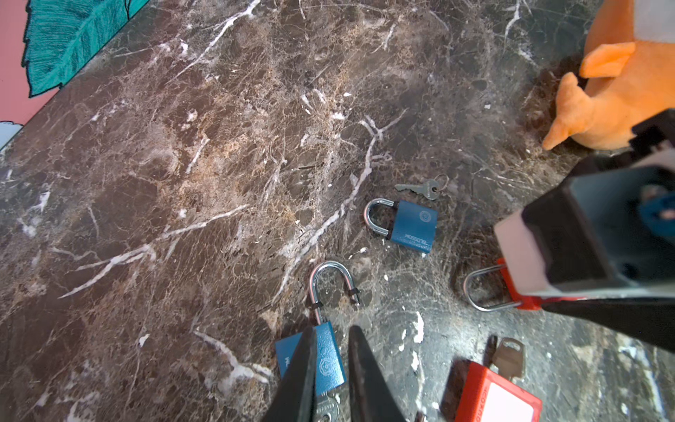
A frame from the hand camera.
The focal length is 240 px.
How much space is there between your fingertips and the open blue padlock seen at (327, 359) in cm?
Around 9.3 cm.
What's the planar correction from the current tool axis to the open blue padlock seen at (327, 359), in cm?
Left: 0.1 cm, down: 8.3 cm.
